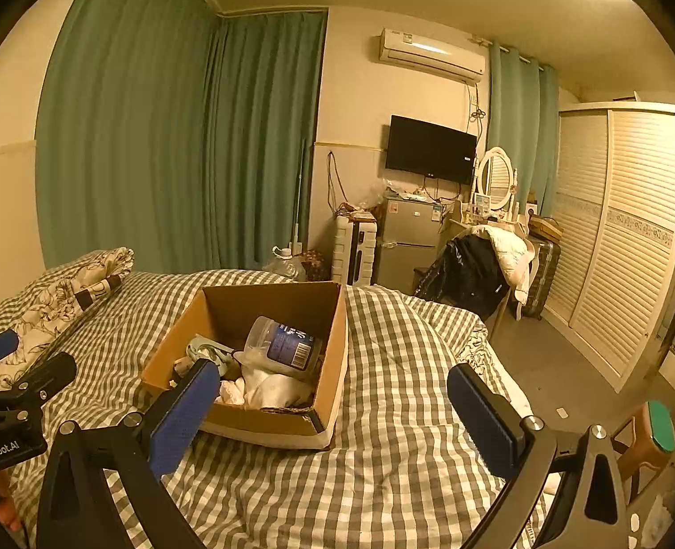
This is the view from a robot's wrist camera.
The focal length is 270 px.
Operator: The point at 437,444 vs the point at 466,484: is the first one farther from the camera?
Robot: yes
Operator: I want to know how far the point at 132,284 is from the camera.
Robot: 0.585 m, roughly.
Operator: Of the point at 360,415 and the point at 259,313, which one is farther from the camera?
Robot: Farther: the point at 259,313
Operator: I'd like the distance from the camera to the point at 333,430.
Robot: That's 0.265 m.
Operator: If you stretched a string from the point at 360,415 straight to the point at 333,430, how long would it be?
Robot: The distance is about 0.040 m.
